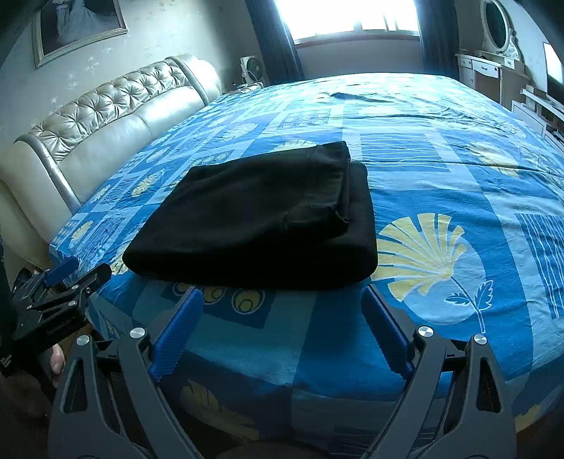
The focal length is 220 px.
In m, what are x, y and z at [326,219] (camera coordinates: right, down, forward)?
(0.038, -0.010, 0.190)

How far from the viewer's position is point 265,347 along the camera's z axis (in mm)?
172

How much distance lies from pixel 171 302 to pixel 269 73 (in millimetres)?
3089

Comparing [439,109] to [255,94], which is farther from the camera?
[255,94]

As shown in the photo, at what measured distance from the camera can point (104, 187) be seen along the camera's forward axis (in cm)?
77.4

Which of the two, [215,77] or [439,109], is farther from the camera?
[215,77]

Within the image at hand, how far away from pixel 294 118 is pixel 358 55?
255.6 cm

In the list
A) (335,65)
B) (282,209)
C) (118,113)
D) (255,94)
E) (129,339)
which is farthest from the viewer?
(335,65)

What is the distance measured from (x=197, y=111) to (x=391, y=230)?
1657mm

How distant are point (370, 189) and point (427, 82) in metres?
1.083

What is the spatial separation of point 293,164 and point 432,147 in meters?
0.283

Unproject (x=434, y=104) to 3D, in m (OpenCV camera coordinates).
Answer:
(0.483, -0.405, 0.484)

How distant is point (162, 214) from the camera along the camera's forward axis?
0.293 meters

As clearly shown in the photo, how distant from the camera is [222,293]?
22.5cm

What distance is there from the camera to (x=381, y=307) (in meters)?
0.091

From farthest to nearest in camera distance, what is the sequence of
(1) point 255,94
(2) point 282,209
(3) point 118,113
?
(1) point 255,94 → (3) point 118,113 → (2) point 282,209

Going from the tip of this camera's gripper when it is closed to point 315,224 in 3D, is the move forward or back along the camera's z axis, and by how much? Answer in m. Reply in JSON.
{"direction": "forward", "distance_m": 0.061}

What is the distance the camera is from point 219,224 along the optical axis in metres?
0.237

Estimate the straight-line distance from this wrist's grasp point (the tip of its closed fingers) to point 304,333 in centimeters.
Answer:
7.0

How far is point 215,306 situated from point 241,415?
11.8 cm

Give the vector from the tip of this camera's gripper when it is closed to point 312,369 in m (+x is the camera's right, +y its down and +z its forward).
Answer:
(0.022, 0.075, 0.019)

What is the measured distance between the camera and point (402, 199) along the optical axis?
25.1 centimetres

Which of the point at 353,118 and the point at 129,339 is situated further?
the point at 353,118

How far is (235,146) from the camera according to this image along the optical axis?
0.548m

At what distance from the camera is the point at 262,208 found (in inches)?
9.18

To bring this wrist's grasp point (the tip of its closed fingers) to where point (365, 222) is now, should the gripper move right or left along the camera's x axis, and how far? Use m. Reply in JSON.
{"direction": "right", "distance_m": 0.075}

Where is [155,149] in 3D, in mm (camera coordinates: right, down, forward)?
(-661, -421, 920)
